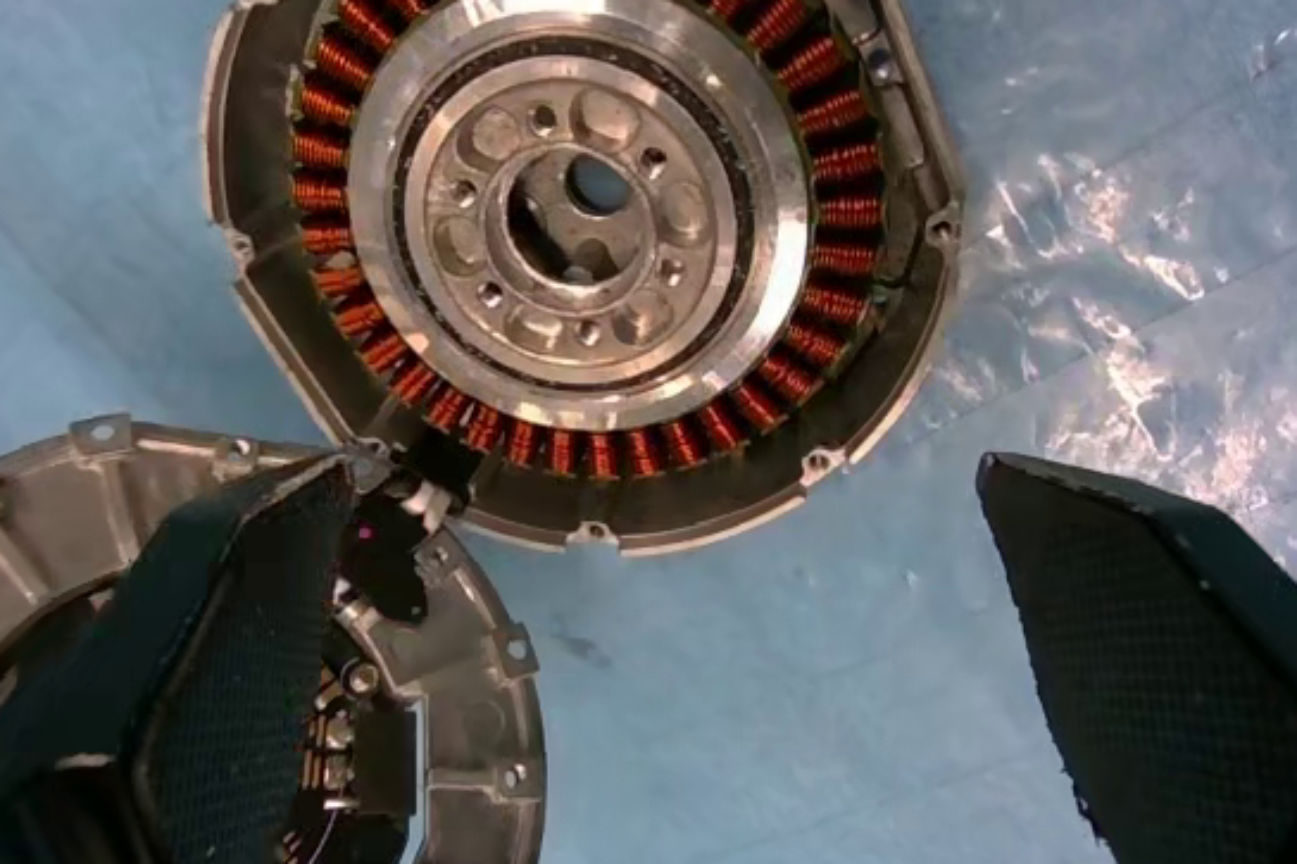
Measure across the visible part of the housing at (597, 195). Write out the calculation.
True size ~ 9.4 cm
Endpoints: (207, 192), (959, 198)
Size in the image = sqrt((959 - 207)**2 + (198 - 192)**2) = 752 px
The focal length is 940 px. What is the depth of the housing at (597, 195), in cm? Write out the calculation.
Distance from the camera = focal length * true size / size in the image = 940 * 9.4 / 752 = 11.8 cm
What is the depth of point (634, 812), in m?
0.216
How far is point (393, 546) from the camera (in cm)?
13.2
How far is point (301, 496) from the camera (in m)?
0.089
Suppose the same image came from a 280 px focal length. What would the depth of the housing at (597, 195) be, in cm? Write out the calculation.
Distance from the camera = focal length * true size / size in the image = 280 * 9.4 / 752 = 3.5 cm
